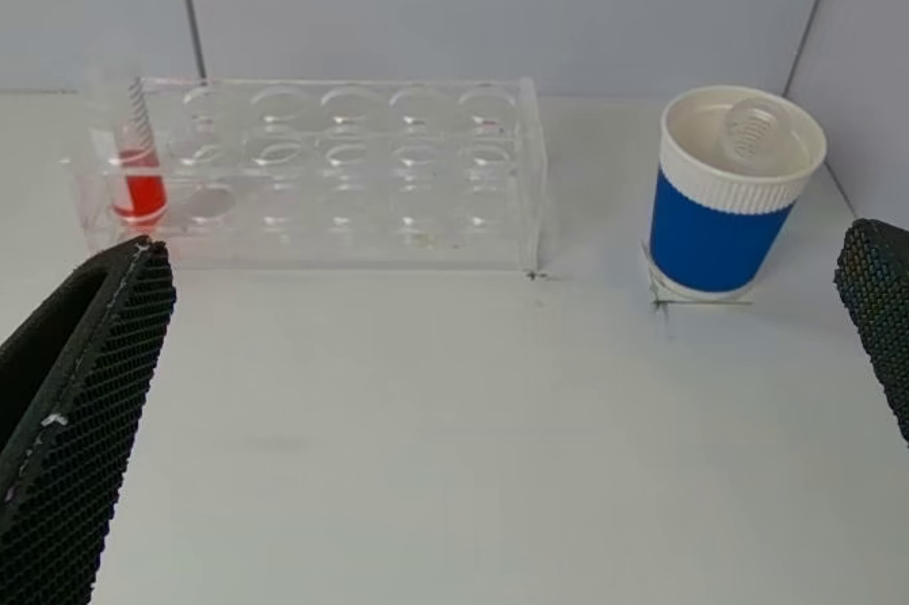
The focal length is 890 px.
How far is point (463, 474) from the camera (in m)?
0.390
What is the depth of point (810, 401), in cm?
42.4
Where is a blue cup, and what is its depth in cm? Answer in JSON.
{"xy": [729, 188], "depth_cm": 40.2}
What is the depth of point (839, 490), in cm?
38.9
